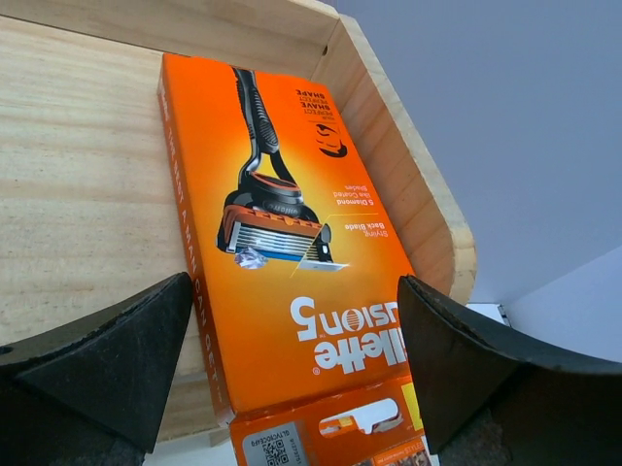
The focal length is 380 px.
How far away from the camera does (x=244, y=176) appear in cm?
16.9

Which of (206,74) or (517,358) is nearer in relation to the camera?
(517,358)

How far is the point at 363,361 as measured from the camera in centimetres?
14.4

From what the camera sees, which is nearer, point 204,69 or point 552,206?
point 204,69

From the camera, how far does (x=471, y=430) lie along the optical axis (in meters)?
0.083

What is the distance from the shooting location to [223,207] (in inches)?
6.16

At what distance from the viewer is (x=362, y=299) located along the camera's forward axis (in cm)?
15.9

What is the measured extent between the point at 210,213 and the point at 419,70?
0.814 ft

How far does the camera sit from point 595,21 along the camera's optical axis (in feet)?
1.038

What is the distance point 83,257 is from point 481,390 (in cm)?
14.3

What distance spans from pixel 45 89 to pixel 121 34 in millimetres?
61

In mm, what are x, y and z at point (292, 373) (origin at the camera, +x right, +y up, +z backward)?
(-6, -46, -130)

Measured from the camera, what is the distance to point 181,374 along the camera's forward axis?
140 mm

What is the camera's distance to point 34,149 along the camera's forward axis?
0.162 metres

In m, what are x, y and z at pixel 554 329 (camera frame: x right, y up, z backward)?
(0.551, -0.207, -0.848)

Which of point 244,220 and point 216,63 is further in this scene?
point 216,63

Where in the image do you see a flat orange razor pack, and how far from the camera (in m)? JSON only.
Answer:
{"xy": [282, 243], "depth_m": 0.158}

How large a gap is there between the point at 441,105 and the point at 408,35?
0.084m
